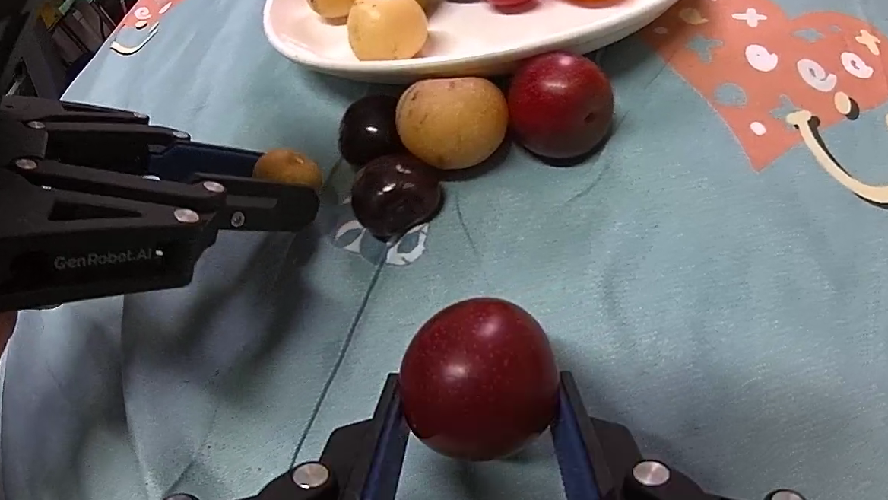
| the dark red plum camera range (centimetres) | 10.0 |
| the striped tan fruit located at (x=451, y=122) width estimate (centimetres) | 4.0 |
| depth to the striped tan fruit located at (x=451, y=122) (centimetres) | 15.4 |
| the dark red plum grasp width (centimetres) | 3.8 |
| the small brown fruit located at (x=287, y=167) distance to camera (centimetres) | 16.1 |
